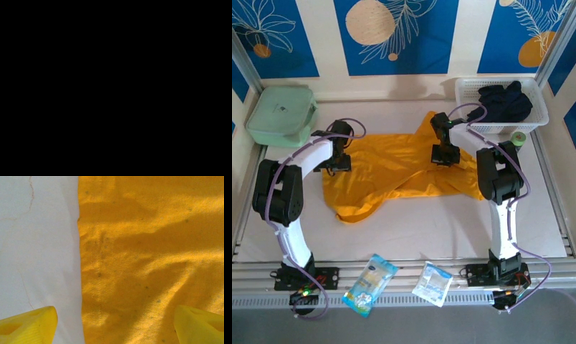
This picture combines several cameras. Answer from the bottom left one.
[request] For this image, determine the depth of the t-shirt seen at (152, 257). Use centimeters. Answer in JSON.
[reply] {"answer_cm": 12.2}
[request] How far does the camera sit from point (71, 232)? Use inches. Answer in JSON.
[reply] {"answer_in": 5.5}
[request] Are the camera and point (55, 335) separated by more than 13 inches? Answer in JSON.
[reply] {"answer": false}
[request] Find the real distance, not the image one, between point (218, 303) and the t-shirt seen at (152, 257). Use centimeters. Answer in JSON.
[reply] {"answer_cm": 6.5}
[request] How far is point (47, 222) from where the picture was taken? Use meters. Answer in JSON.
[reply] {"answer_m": 0.146}
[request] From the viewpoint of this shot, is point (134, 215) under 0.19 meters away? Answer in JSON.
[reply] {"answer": true}
